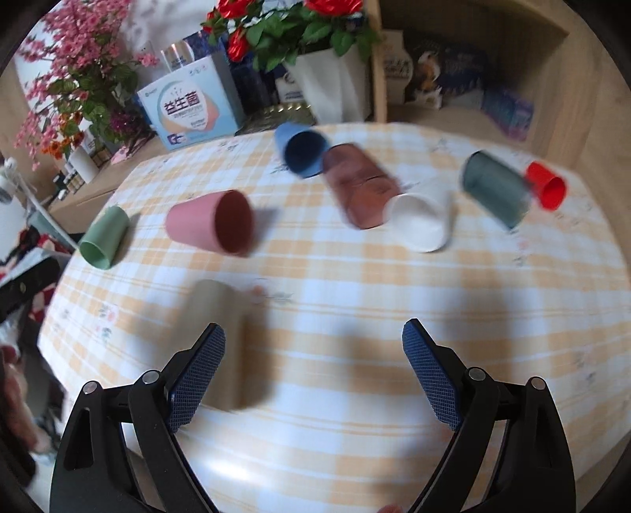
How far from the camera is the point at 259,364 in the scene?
0.202 meters

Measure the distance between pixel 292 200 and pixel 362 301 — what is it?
0.169 meters

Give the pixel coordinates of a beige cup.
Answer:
(213,303)

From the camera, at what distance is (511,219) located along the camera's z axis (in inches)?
8.69

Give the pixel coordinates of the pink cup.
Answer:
(213,226)

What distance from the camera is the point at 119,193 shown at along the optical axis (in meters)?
0.472

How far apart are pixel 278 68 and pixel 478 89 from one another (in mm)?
595

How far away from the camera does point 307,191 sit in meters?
0.323

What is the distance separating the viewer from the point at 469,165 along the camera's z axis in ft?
0.791

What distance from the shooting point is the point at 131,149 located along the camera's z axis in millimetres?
724

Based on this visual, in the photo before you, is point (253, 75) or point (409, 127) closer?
point (409, 127)

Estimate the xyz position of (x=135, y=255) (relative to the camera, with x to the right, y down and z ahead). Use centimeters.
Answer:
(-28.2, -1.0, 31.5)

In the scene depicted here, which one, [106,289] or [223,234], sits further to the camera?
[106,289]

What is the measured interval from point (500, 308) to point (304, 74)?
47.7cm

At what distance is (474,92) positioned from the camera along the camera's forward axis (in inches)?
18.26

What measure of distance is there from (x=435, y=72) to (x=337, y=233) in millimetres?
548

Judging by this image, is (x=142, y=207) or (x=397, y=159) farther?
(x=142, y=207)

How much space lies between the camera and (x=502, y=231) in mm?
235

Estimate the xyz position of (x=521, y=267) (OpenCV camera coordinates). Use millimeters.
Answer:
(243, 6, 204)
